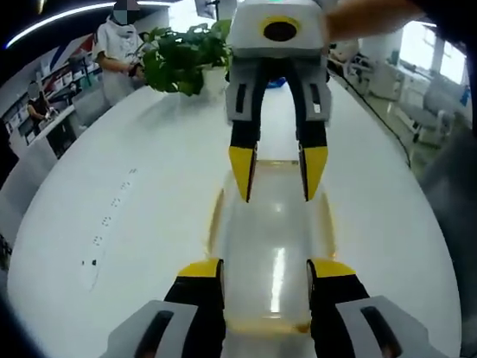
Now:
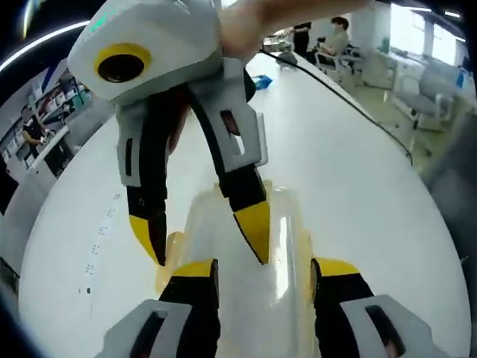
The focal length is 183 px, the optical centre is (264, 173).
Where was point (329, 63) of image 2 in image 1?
[338, 70]
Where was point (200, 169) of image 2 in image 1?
[221, 152]
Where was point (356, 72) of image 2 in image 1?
[363, 81]
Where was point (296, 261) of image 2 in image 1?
[309, 235]
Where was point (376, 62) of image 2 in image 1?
[384, 73]
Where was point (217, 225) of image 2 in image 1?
[238, 201]
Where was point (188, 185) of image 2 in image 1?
[209, 165]
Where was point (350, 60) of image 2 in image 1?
[358, 69]
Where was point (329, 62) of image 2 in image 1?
[338, 69]
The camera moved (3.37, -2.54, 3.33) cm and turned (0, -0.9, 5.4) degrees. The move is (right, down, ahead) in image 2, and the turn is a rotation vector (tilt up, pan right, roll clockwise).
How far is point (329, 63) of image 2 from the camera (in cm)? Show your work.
Match in image 1: (338, 70)
Lens distortion: too large to triangulate
Depth ≈ 223.6 cm
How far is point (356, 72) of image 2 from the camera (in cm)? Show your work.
Match in image 1: (363, 81)
Lens distortion: too large to triangulate
Depth ≈ 286.3 cm
